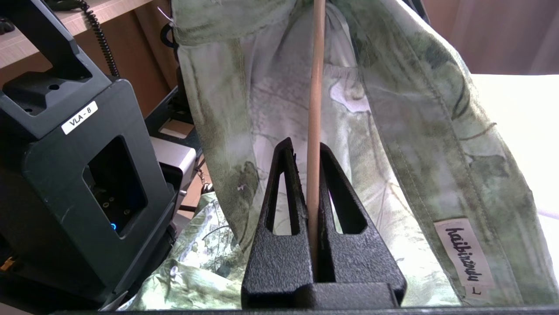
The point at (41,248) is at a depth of 314 mm.
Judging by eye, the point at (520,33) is 1192 mm from the camera.
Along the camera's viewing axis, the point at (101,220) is 315 mm out.
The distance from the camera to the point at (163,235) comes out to 485 mm.
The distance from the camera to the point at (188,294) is 325 mm.
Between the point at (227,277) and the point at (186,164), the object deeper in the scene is the point at (186,164).
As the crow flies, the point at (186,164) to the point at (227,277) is 248 mm.
